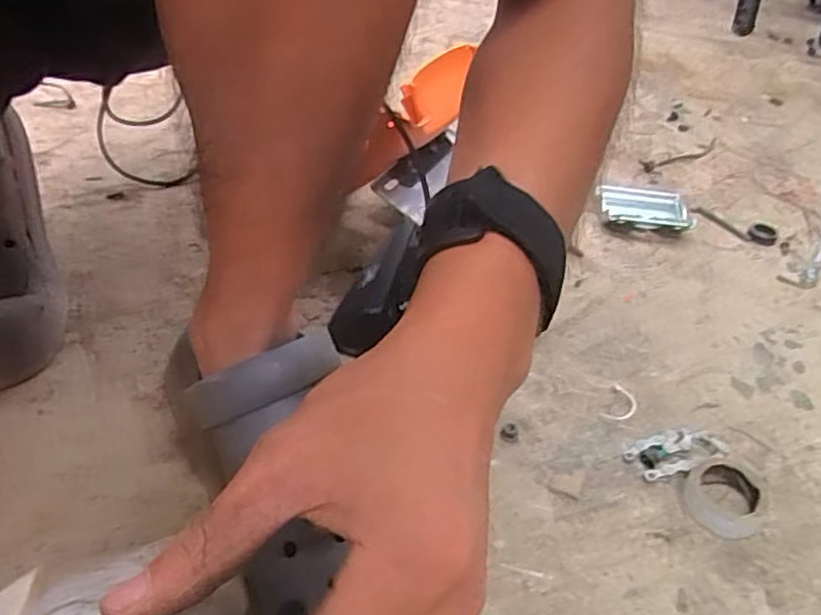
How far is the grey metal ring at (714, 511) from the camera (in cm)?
40.1
